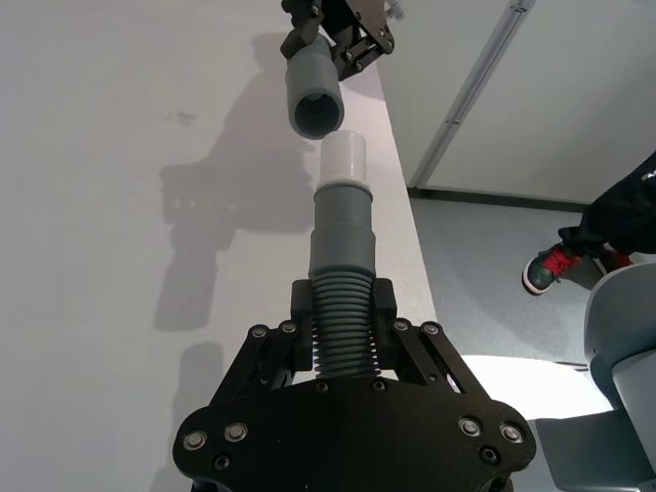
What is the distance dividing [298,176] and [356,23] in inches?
4.87

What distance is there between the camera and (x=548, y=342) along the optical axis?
1136 mm

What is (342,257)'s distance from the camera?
16.8cm

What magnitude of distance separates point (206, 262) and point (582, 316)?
1311 mm

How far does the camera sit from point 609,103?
1.131 meters

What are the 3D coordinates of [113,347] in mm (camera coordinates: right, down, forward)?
(-119, 56, 223)

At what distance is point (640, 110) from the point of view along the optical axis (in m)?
1.166

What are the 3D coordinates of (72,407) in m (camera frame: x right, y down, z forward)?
(-0.128, 0.081, 0.201)

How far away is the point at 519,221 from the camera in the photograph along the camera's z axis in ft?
4.672

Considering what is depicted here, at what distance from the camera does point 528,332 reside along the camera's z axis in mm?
1136

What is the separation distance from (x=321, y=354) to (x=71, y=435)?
136 millimetres

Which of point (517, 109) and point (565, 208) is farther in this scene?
point (565, 208)

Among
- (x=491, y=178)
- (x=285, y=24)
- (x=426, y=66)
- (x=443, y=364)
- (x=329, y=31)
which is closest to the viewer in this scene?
(x=443, y=364)

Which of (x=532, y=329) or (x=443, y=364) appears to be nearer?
(x=443, y=364)

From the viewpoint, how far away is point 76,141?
0.295 m

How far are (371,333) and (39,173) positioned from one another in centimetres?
25.3

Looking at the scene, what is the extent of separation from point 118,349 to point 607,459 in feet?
1.959

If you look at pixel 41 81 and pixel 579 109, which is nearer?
pixel 41 81

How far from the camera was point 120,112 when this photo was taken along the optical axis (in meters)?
0.324

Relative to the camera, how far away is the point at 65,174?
0.276 meters

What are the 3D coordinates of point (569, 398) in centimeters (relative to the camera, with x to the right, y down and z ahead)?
(52.0, 32.3, 85.8)

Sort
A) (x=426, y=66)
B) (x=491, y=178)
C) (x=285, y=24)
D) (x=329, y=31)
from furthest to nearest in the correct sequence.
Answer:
(x=491, y=178)
(x=426, y=66)
(x=285, y=24)
(x=329, y=31)

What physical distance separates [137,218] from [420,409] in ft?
0.758
